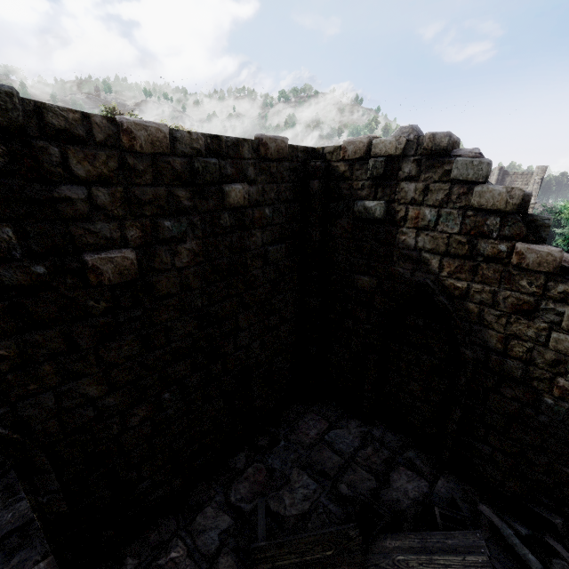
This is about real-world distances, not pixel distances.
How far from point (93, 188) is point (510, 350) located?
7015 millimetres

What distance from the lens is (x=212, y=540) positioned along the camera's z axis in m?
5.18

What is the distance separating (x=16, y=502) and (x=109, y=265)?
5.75 m

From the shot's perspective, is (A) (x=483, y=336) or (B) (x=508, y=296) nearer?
(B) (x=508, y=296)

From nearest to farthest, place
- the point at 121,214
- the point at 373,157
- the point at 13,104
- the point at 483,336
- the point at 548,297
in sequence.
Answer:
the point at 13,104 < the point at 121,214 < the point at 548,297 < the point at 483,336 < the point at 373,157

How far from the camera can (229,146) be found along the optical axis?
4.70 m

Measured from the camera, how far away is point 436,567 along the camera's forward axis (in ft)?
14.1

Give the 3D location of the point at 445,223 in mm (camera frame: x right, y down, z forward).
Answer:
(3024, -1141, 5332)

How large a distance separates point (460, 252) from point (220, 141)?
15.4 ft

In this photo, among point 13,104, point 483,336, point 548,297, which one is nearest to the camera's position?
point 13,104

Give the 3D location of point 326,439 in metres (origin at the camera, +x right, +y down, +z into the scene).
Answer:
(1.07, 3.92, 7.18)

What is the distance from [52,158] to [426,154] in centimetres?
560

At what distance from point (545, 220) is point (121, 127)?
258 inches

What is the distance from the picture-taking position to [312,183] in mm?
6430

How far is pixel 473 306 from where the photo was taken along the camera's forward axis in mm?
5355

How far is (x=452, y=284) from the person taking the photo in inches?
216

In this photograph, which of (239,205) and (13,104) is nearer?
(13,104)

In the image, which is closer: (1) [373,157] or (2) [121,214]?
(2) [121,214]

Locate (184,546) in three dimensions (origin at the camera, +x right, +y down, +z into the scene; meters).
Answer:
(-1.79, 4.69, 5.10)

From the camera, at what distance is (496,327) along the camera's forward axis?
5.22 metres

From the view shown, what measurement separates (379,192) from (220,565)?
748 centimetres

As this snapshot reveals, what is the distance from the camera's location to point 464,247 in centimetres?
524

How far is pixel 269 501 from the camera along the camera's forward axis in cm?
584
